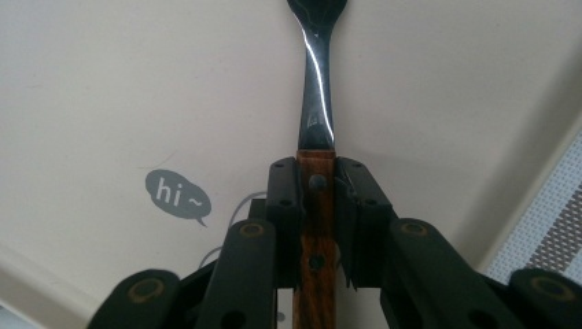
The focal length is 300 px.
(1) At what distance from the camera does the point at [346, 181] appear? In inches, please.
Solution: 3.2 in
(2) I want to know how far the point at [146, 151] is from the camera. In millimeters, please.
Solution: 133 mm
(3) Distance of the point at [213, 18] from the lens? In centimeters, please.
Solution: 12.0 cm
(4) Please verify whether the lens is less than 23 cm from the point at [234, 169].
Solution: Yes
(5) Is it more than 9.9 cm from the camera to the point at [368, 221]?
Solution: No
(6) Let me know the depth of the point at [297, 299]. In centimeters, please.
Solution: 9.2 cm
